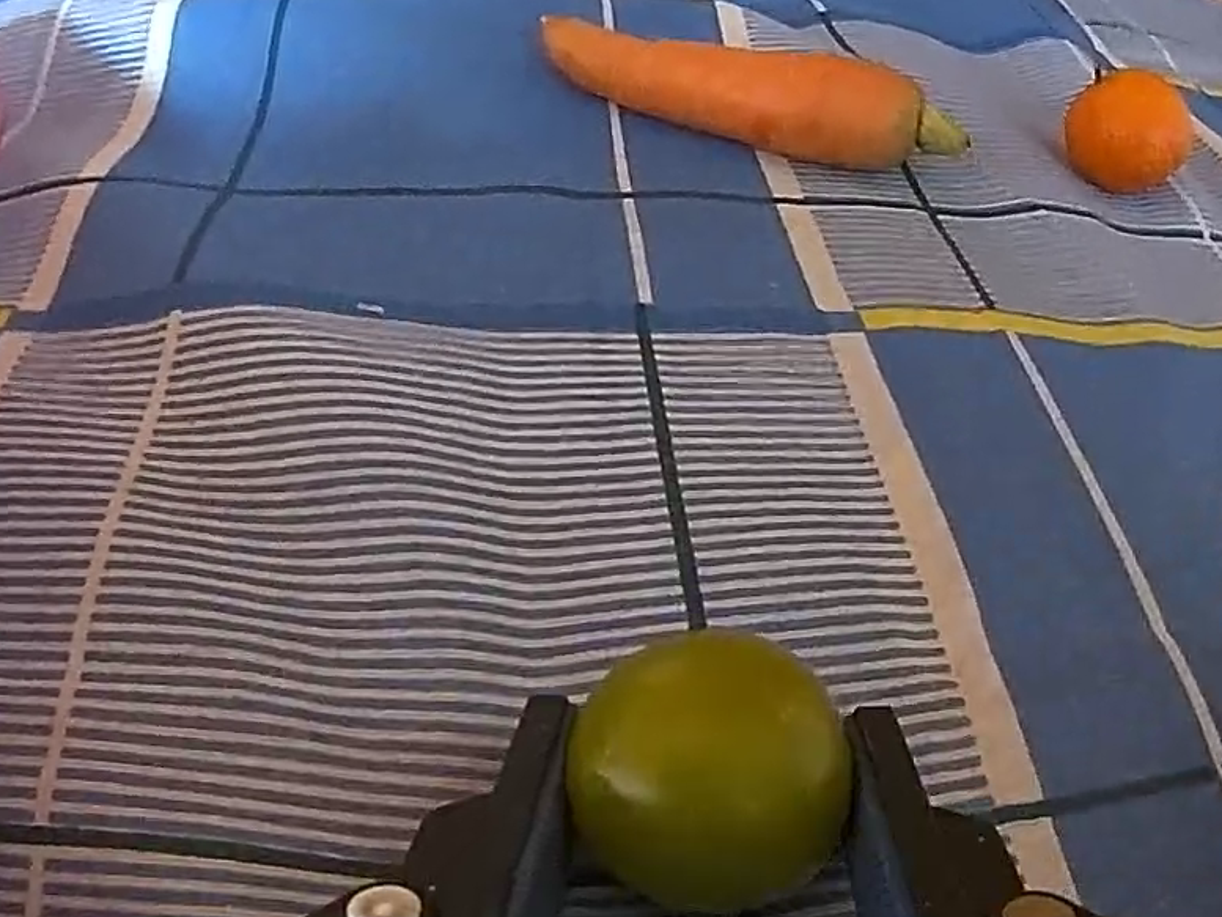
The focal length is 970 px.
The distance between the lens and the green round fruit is 4 inches.
